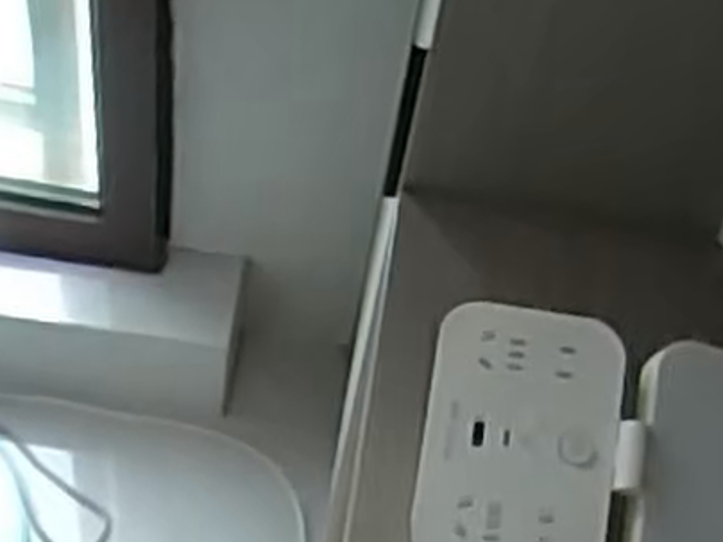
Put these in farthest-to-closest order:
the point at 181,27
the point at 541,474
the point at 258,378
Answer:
the point at 258,378, the point at 181,27, the point at 541,474

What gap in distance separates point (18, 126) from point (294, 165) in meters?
0.29

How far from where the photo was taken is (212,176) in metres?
1.47

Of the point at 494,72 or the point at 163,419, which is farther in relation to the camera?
the point at 163,419

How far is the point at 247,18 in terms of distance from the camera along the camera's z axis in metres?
1.38

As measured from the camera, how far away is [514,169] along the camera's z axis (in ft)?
2.56

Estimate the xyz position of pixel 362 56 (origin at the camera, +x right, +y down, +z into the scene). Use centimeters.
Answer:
(0.1, -21.1, 137.5)

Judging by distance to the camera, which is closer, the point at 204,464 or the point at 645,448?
the point at 645,448

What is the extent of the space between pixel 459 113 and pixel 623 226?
0.12 metres

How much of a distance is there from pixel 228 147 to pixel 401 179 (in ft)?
2.25

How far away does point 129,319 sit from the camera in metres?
1.42

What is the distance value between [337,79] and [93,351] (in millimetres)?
380

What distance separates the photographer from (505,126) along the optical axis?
0.76 metres

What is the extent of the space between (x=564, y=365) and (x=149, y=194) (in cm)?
89.6

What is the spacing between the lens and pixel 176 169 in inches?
57.73

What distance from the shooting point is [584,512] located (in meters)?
0.63

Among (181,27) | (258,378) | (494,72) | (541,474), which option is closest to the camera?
(541,474)

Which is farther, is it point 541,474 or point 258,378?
point 258,378

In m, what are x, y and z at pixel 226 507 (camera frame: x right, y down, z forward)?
(-0.142, 0.249, 1.438)

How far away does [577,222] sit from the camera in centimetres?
78.6

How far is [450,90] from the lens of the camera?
29.53 inches

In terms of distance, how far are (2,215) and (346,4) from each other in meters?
0.43

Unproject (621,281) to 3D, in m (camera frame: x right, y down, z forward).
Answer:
(0.150, 0.006, 0.795)
